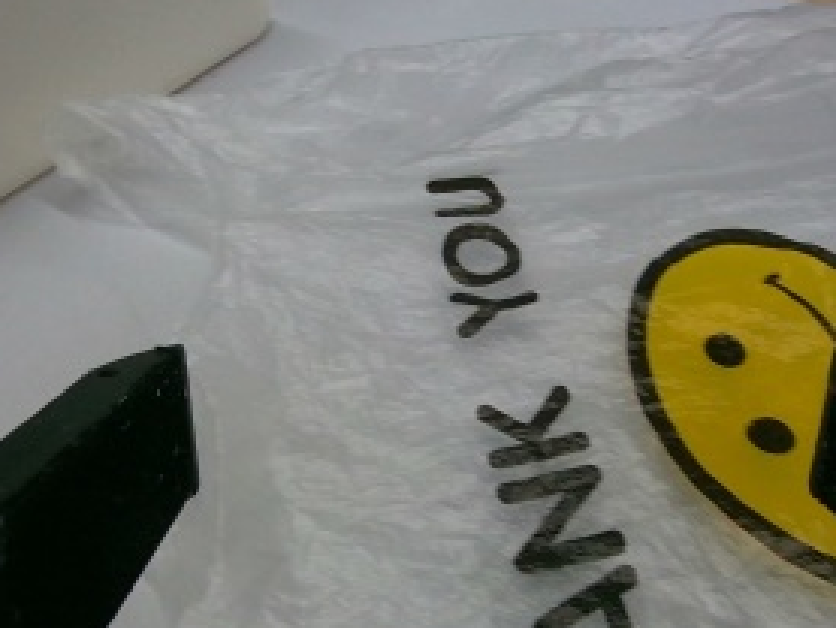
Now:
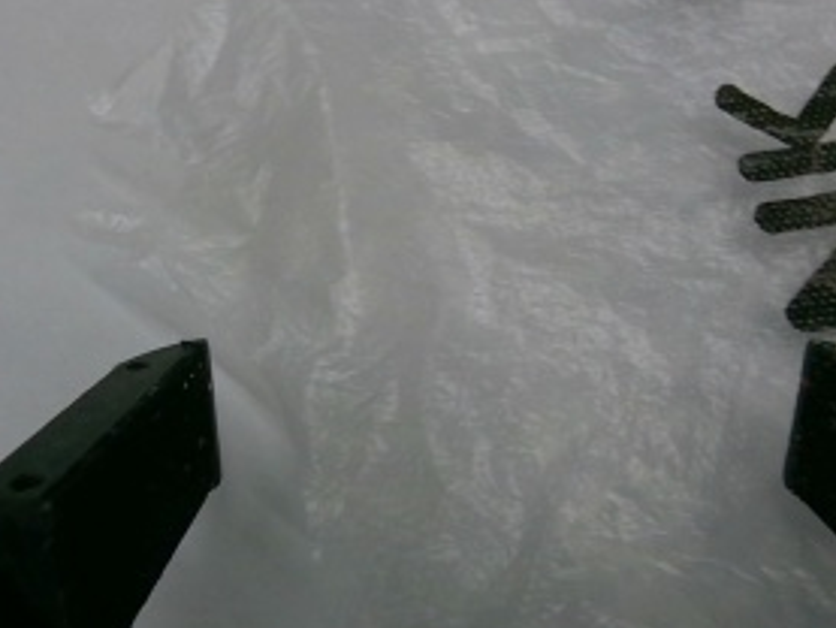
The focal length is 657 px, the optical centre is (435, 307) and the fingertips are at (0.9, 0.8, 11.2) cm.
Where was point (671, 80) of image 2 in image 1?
[448, 403]
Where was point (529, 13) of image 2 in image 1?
[359, 363]
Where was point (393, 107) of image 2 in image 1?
[264, 434]
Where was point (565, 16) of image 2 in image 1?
[382, 363]
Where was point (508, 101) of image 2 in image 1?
[338, 424]
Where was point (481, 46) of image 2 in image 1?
[324, 387]
